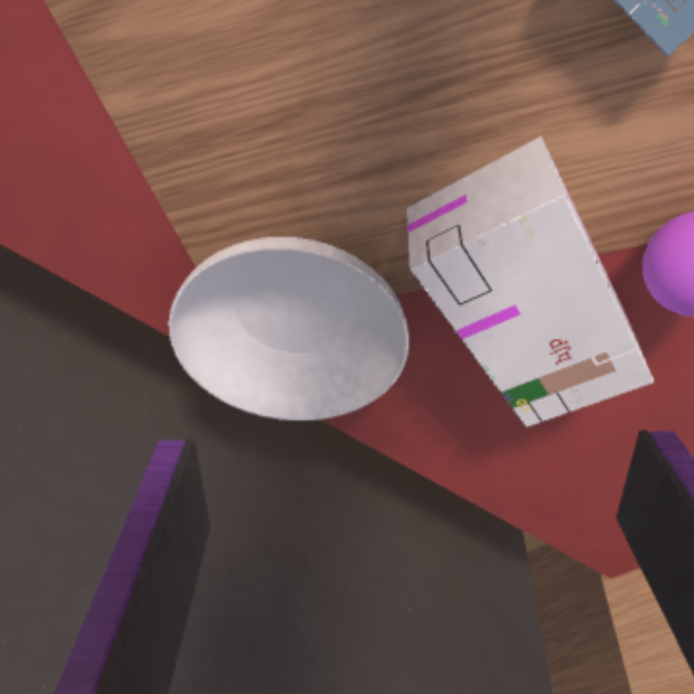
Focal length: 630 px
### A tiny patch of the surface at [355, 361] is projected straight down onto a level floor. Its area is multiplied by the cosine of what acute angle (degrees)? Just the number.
31

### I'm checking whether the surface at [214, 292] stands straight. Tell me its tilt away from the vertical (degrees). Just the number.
63

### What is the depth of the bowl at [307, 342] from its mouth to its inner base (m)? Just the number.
0.037

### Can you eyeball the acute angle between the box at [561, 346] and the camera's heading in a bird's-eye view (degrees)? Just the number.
36

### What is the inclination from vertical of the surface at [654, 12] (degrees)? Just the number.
90

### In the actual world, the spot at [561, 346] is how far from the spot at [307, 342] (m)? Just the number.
0.192

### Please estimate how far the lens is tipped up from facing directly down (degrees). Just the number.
44

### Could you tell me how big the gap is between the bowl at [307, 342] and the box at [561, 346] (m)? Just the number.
0.030

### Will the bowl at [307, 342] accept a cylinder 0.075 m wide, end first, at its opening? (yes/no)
yes

